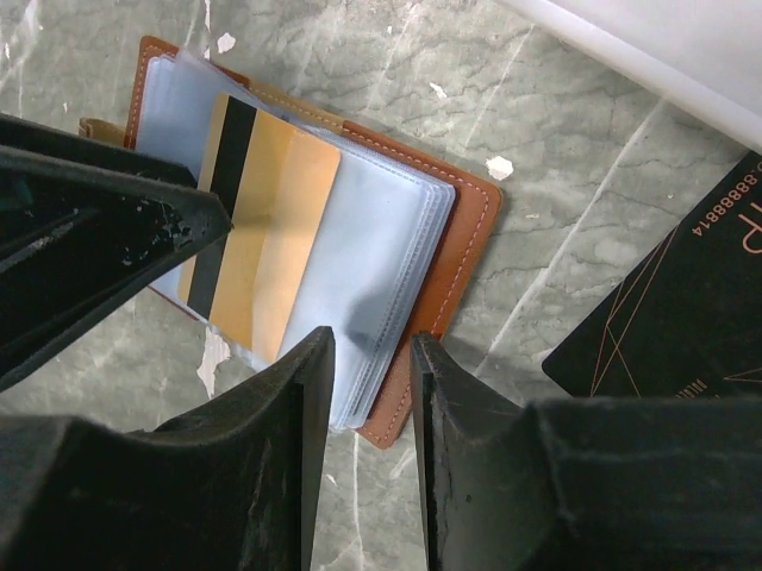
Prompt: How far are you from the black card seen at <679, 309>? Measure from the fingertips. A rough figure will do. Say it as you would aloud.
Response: Eight centimetres.

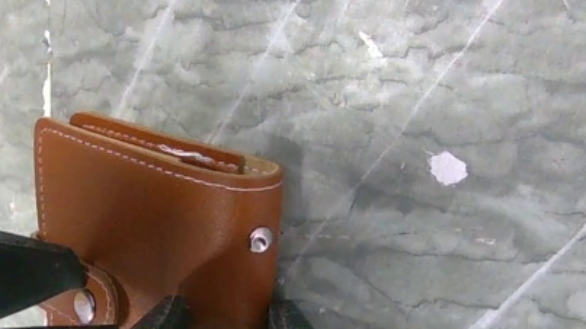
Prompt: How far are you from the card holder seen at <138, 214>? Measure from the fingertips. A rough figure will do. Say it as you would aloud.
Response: Three centimetres.

